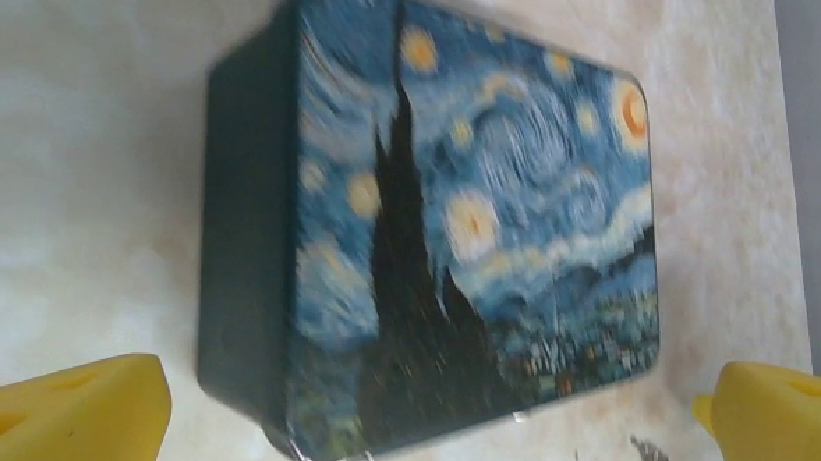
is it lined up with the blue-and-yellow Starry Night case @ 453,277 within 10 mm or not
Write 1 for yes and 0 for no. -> 0
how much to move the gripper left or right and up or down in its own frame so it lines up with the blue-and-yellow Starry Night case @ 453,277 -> Shift 4 mm to the right and 24 mm down.
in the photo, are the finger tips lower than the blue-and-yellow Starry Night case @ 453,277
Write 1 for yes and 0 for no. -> 1.
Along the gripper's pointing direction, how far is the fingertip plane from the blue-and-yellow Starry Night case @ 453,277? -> Looks like 65 mm.
